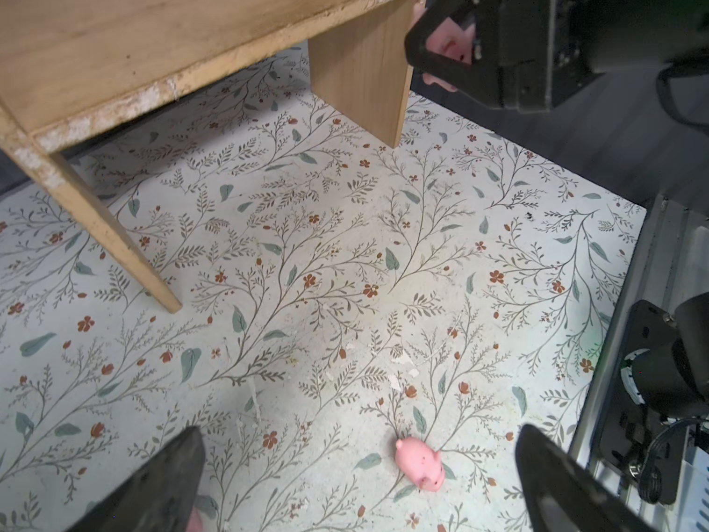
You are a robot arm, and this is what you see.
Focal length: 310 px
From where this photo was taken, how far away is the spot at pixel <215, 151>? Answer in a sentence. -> Its depth is about 0.486m.
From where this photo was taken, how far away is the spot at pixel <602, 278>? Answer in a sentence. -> Its depth is about 0.404m.
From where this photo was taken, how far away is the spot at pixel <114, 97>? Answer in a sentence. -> Its depth is about 0.198m.
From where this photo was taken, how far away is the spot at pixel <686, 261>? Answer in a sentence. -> Its depth is about 0.422m.
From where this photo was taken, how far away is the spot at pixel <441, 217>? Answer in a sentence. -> Its depth is about 0.444m.
